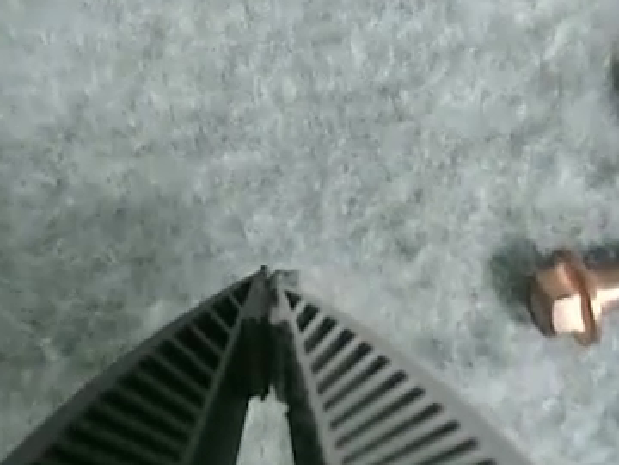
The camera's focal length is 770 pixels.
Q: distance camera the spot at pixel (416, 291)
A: ~6.9 inches.
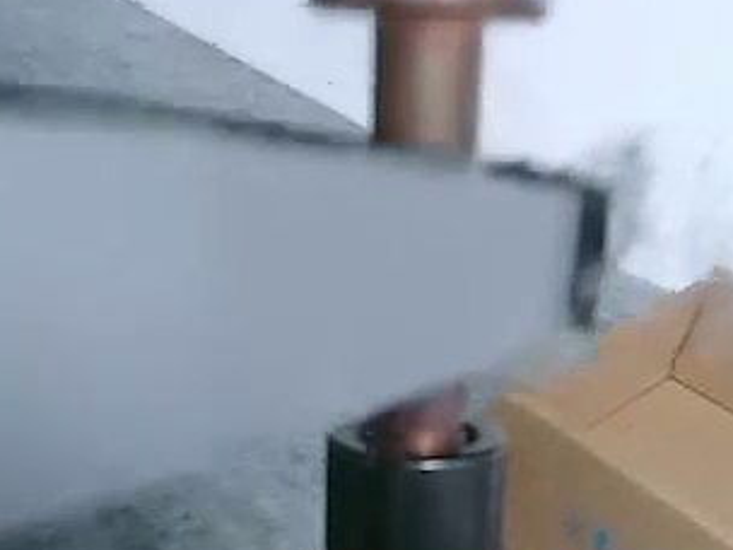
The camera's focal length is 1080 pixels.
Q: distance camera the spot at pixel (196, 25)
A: ~26.0 inches.
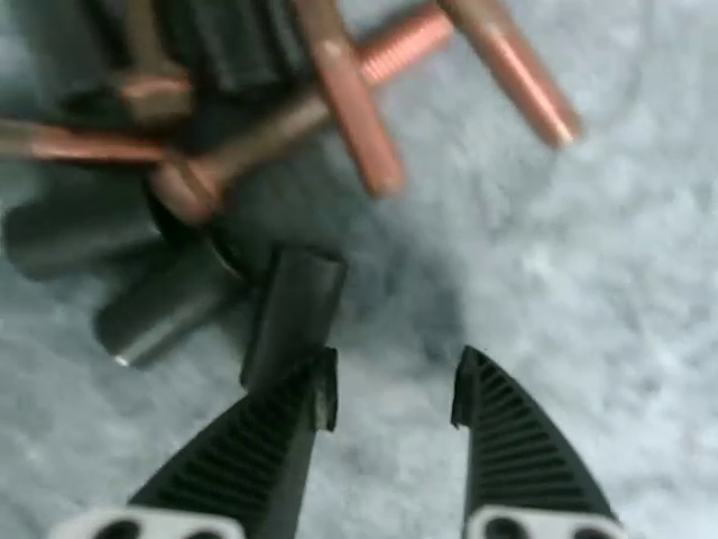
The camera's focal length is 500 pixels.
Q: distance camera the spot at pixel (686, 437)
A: ~5.1 inches.
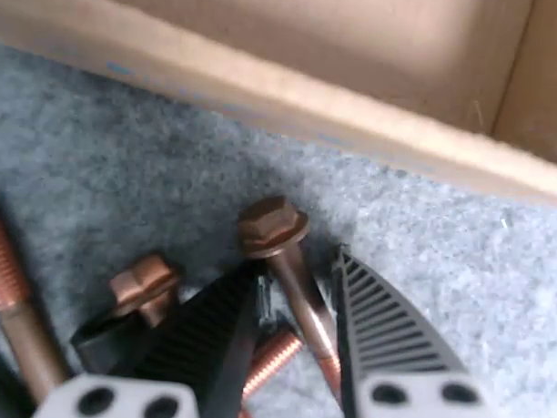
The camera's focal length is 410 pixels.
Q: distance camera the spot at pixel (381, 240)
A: ~4.8 inches.
